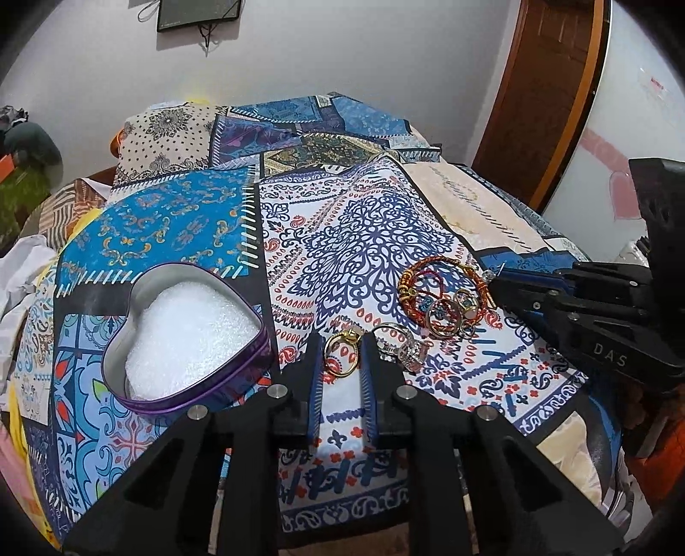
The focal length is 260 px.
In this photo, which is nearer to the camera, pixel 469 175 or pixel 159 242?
pixel 159 242

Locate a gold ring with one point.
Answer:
[341, 357]

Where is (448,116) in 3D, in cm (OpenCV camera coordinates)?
(79.1, -120.0, 161.1)

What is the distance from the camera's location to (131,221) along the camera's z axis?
0.198 m

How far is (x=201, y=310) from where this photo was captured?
0.468 ft

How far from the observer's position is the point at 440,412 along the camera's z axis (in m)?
0.067

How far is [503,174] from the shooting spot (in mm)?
1636

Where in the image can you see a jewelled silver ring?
[405, 349]

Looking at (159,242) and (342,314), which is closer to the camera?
(342,314)

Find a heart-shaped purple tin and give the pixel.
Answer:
[189,338]

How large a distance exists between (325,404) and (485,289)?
0.420 ft

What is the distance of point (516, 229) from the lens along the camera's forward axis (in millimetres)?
262

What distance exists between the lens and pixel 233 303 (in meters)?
0.144

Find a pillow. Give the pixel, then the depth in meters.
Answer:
[167, 137], 0.383 meters

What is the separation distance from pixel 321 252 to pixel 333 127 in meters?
0.529

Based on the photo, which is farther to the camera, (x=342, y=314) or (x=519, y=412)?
(x=342, y=314)

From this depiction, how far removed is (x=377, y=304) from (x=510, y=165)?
2.035 meters

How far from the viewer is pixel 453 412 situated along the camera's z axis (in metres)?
0.067

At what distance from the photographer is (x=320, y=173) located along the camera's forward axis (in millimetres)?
294

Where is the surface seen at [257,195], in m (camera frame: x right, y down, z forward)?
(-0.091, -0.085, 0.257)

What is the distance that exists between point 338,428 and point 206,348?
8.3 centimetres
